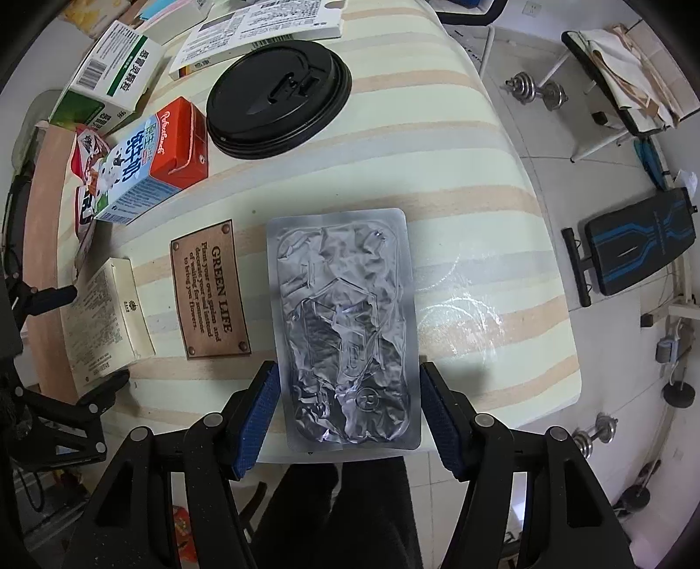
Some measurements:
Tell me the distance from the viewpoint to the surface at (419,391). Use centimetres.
11.1 centimetres from the camera.

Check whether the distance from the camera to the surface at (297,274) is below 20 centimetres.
Yes.

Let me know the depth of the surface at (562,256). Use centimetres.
The surface at (562,256) sits about 74.7 centimetres away.

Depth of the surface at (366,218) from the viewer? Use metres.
Estimated at 0.111 metres.

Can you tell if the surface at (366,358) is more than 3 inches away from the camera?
Yes.

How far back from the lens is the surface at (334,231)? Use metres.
Roughly 0.109 metres.

